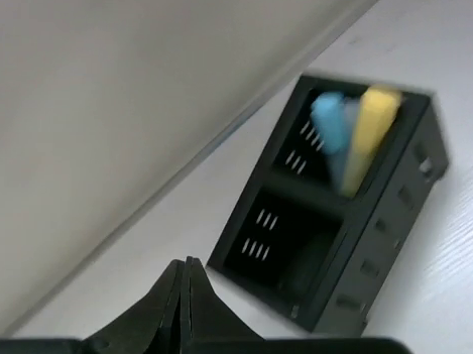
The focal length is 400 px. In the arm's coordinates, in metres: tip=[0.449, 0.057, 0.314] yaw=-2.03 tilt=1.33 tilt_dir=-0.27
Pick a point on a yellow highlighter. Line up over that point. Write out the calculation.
Yellow highlighter: at (378, 102)
Going straight down, the gripper lands at: (387, 330)
Error right in the picture ~ 0.056 m, ignoring height (the point only appears left of the landing spot because of the viewpoint)
Error up in the picture ~ 0.132 m
Picture right, in the arm's axes = (cos(yaw), sin(yaw)) = (cos(-2.03), sin(-2.03)) = (-0.443, -0.896)
Picture up, in the arm's axes = (-sin(yaw), cos(yaw)) = (0.896, -0.443)
Move = error right * picture right + error up * picture up = 0.056 * (-0.443, -0.896) + 0.132 * (0.896, -0.443) = (0.093, -0.109) m
New position = tip + move = (0.449, 0.057) + (0.093, -0.109) = (0.542, -0.052) m
Length of the move = sqrt(0.093**2 + (-0.109)**2) = 0.143 m
Lined up already (within 0.02 m)? 0.143 >= 0.02, so no
